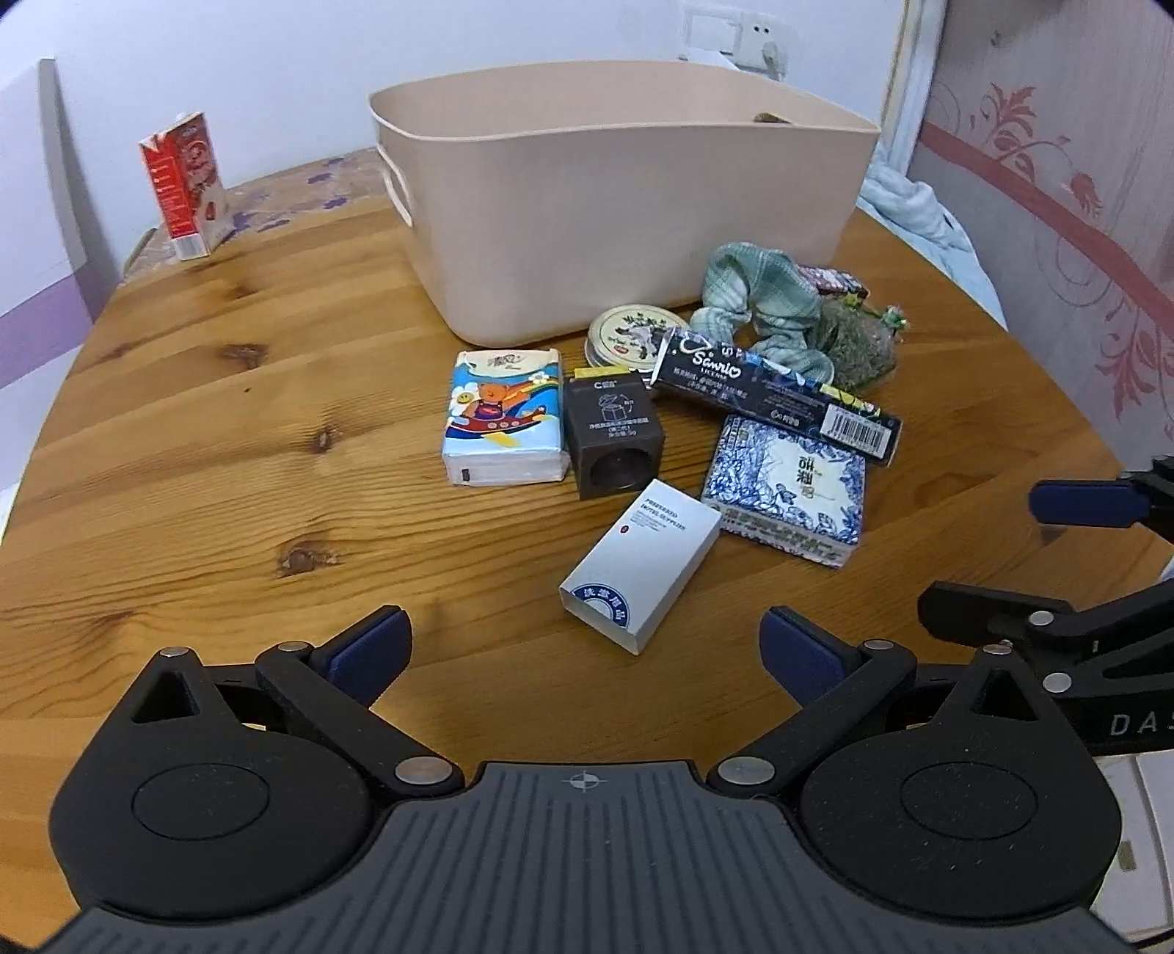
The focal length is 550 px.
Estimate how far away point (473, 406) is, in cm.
22.1
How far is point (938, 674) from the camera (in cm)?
8.1
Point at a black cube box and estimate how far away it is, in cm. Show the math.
Position in the image: (609, 415)
Endpoints: (606, 375), (623, 492)
Size in pixels = √((623 − 606)² + (492 − 375)²) = 118 px
Real size ≈ 4.8 cm
Depth = focal length × real size / size in pixels = 550 × 4.8 / 118 = 22.4 cm
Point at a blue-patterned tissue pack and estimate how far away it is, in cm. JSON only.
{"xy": [789, 492], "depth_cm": 19.9}
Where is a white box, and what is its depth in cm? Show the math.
Position in the image: (633, 574)
Endpoints: (604, 535), (683, 588)
Size in pixels = √((683 − 604)² + (588 − 535)²) = 95 px
Real size ≈ 3.3 cm
Depth = focal length × real size / size in pixels = 550 × 3.3 / 95 = 19.1 cm
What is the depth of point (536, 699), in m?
0.172
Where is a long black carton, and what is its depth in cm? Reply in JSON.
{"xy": [723, 376], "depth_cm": 21.1}
